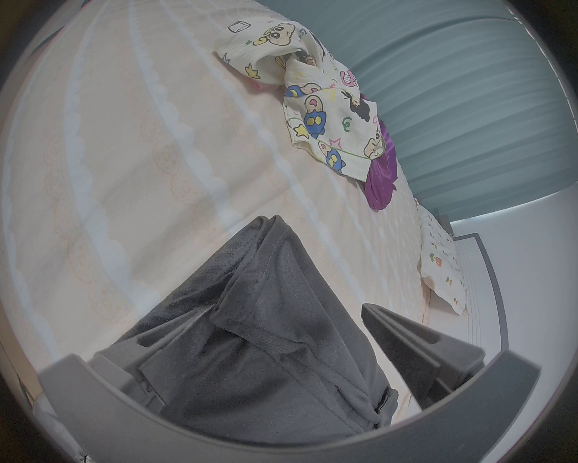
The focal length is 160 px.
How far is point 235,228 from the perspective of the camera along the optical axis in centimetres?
10.9

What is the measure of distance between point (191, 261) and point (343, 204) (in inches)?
7.66

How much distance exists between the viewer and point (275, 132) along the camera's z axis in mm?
157

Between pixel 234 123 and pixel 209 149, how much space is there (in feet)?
0.144

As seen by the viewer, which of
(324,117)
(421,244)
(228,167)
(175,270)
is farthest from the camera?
(421,244)

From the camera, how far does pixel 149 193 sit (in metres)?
0.076

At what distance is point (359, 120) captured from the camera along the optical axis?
193 millimetres

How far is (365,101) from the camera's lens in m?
0.191

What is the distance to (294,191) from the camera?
15.6 cm

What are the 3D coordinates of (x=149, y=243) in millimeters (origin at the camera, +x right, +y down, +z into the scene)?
(-81, 7, 72)

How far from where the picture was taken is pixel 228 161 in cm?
11.5

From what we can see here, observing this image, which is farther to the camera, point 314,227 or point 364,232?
point 364,232

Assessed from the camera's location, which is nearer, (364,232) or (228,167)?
(228,167)

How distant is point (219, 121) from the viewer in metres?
0.114

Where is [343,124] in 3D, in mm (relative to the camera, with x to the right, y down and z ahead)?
(82, -158, 197)

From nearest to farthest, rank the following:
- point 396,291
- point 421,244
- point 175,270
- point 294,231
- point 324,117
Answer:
point 175,270, point 294,231, point 324,117, point 396,291, point 421,244

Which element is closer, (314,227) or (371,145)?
(314,227)

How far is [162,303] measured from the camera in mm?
69

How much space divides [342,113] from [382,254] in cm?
25.7

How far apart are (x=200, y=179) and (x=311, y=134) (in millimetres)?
172

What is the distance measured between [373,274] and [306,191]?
0.181m

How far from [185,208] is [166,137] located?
0.058m

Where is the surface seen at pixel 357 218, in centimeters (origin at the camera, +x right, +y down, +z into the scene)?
(10.8, -2.0, 23.2)
